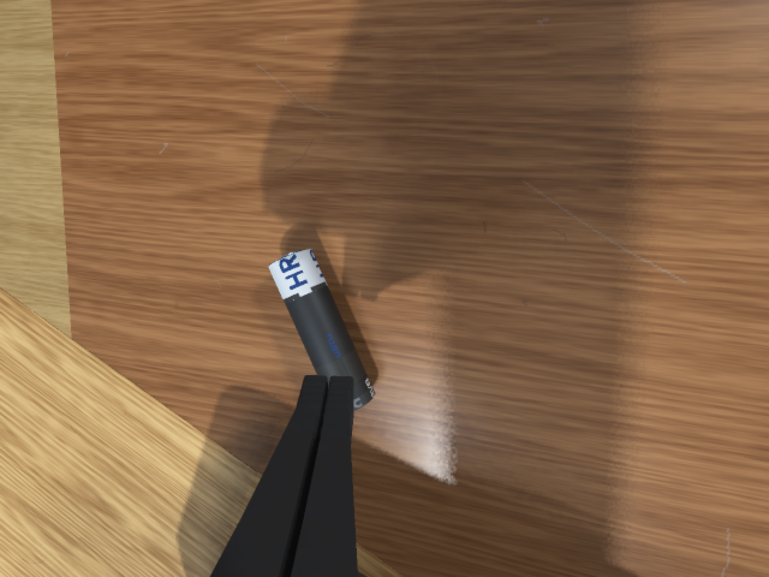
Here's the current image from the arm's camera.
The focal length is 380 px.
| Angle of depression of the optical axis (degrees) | 75 deg |
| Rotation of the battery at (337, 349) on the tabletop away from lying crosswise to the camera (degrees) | 66 deg |
